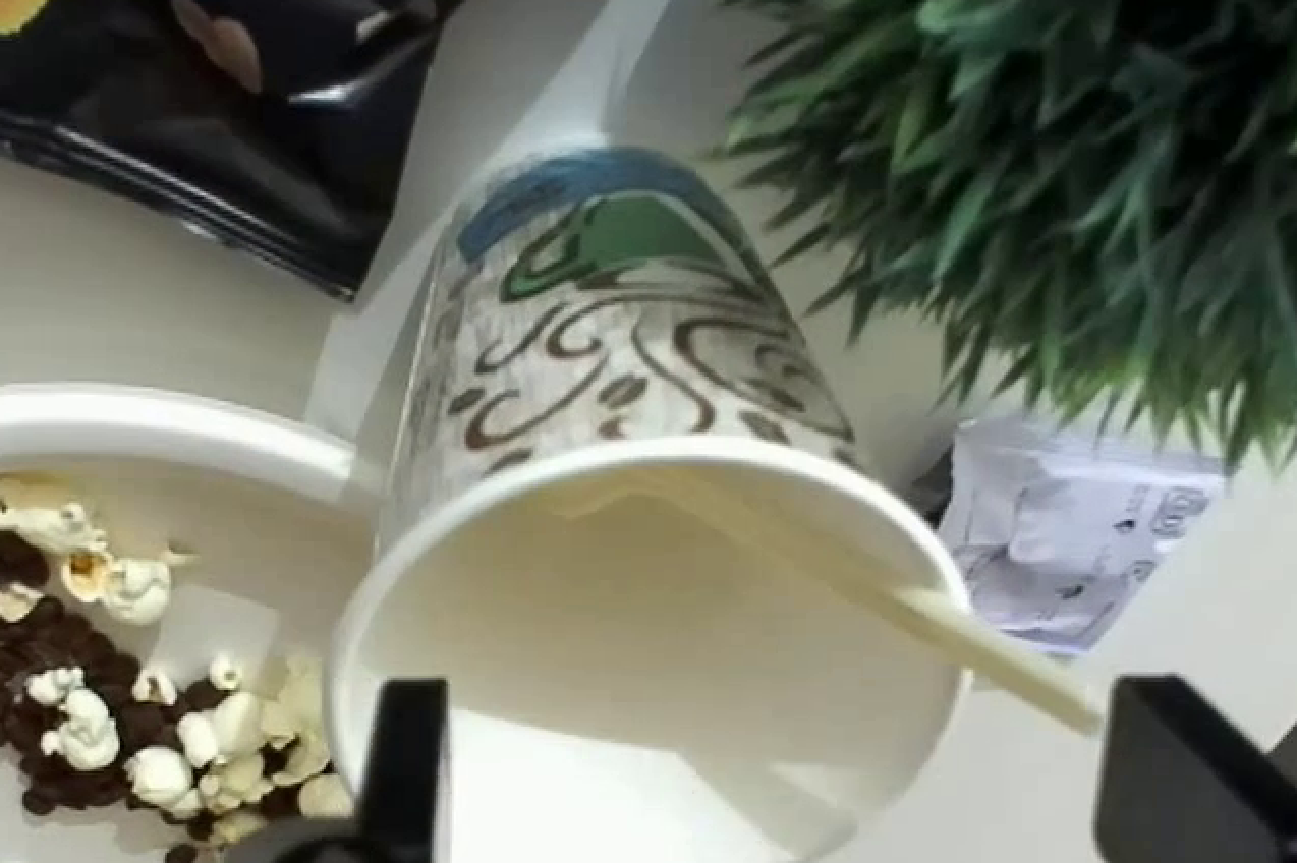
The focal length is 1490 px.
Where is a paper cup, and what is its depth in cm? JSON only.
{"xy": [695, 709], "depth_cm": 23.8}
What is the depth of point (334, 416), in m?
0.305
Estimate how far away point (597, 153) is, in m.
0.262
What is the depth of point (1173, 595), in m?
0.350
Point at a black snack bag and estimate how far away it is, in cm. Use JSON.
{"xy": [143, 7], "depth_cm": 22.8}
